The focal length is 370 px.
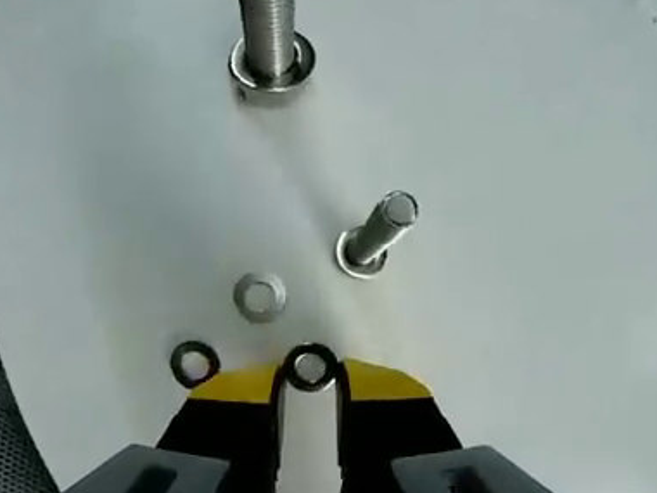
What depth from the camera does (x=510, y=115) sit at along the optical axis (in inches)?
6.56

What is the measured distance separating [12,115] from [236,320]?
0.177 meters

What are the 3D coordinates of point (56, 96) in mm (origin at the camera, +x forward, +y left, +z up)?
(147, 148, 79)

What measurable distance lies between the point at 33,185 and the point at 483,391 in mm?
229

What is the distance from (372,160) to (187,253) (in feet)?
0.284

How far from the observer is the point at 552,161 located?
16.4 cm

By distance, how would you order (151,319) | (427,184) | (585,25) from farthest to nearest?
1. (585,25)
2. (427,184)
3. (151,319)

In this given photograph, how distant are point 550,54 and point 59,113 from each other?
11.67 inches

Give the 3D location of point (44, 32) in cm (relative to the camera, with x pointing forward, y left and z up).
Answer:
(15.5, 18.6, 13.7)

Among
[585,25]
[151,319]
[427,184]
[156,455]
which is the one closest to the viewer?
[156,455]

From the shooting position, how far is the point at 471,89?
0.550 ft

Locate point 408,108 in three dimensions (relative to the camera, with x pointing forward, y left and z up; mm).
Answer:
(161, -39, 64)

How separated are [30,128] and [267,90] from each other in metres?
0.136

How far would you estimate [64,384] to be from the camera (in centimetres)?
12.1

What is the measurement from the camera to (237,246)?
14.1cm

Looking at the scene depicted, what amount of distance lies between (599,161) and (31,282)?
1.001 ft

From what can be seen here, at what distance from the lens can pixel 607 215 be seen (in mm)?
161

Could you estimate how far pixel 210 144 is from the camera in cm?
14.9

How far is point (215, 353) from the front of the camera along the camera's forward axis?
13.2cm

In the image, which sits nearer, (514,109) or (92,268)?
(92,268)

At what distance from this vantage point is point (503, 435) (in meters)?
0.134

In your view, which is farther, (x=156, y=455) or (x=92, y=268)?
(x=92, y=268)

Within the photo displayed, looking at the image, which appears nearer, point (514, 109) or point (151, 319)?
point (151, 319)
